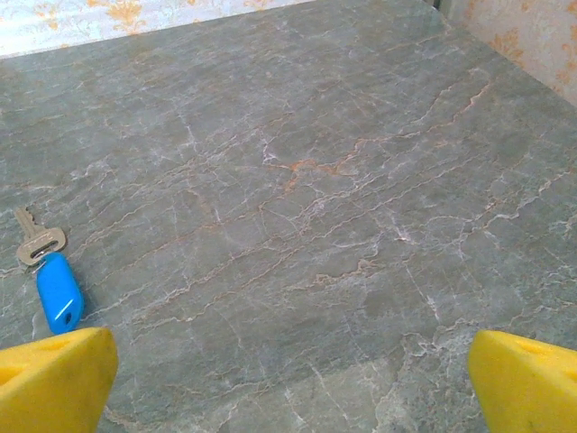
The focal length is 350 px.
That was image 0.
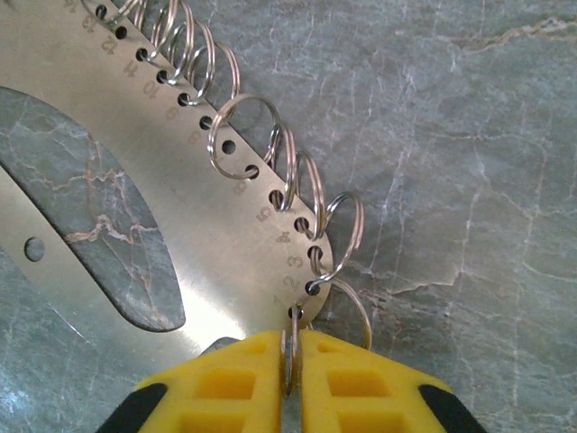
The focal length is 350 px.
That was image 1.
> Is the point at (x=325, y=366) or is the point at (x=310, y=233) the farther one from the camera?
point at (x=310, y=233)
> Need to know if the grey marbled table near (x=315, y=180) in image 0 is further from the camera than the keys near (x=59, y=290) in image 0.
yep
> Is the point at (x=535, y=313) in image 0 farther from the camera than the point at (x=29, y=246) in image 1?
yep
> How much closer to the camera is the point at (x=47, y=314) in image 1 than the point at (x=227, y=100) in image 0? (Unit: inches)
6.7
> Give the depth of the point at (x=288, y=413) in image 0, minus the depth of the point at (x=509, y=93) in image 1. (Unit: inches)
2.0
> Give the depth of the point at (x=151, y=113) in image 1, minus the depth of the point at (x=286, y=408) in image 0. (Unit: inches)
-1.4
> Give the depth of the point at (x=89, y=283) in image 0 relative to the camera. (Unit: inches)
7.2
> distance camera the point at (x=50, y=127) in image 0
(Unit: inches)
10.9
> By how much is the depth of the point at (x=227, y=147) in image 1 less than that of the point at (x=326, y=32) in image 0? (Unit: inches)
9.7
